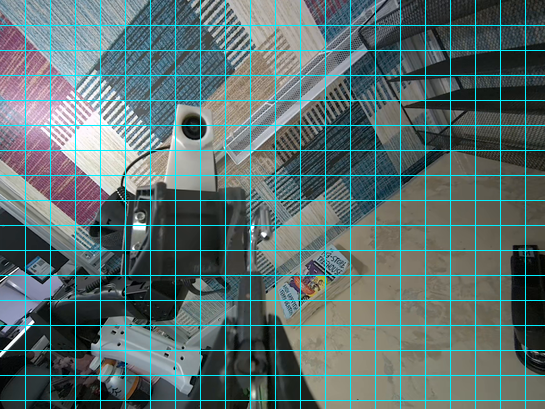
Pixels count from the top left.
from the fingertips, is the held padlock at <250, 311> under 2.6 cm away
yes
